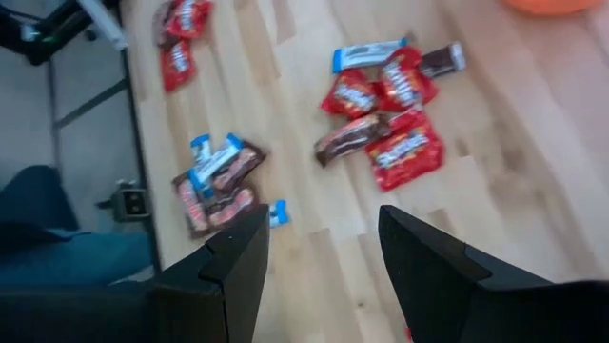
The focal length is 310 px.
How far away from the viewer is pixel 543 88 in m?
0.305

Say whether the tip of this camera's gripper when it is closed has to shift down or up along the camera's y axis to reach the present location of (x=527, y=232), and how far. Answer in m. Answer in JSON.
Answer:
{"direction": "down", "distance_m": 0.042}

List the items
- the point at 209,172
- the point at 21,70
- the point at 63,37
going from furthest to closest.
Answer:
the point at 21,70
the point at 63,37
the point at 209,172

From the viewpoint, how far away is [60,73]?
217.8 centimetres

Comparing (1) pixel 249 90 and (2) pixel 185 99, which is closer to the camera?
(1) pixel 249 90

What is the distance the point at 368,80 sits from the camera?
1.206 feet

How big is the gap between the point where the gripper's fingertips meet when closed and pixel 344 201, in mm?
267

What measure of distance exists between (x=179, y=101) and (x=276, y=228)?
0.894 feet

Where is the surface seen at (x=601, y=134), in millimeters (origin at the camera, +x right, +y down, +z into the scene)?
(275, -32, 282)

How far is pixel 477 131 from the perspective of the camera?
0.325 m

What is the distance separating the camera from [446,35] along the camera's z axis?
34.9cm

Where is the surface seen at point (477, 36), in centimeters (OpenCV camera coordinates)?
(19.1, -14.6, 33.6)

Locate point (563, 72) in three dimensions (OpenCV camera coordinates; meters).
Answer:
(0.256, -0.095, 0.300)

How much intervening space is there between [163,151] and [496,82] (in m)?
0.474

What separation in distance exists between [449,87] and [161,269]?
0.472 metres

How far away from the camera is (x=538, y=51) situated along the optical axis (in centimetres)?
31.1

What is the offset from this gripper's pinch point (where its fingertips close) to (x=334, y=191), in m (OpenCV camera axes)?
(0.027, 0.008, 0.270)

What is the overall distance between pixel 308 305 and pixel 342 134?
0.685ft

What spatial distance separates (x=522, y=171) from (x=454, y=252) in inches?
11.70

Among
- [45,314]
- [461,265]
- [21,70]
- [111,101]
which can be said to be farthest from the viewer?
[21,70]

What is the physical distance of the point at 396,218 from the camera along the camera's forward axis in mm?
91

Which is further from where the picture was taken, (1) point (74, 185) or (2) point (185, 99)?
(1) point (74, 185)

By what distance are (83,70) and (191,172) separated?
2207mm

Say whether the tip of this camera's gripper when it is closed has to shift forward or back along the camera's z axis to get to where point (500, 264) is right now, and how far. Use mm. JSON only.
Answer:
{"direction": "back", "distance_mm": 44}

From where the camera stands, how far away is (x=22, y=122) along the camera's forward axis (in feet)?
7.363

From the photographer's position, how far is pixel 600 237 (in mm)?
273

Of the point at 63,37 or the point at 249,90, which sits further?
the point at 63,37
